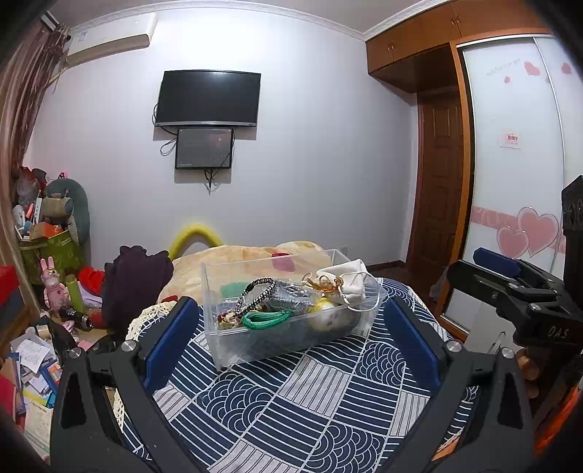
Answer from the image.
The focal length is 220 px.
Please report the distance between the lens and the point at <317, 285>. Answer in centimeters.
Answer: 29.9 cm
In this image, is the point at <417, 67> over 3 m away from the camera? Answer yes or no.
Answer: no
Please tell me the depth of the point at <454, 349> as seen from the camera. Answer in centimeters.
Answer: 6.1 cm
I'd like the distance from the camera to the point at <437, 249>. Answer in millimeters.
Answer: 1916 mm
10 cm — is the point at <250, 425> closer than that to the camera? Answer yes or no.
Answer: no
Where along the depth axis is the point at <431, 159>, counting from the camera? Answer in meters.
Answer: 1.903 m
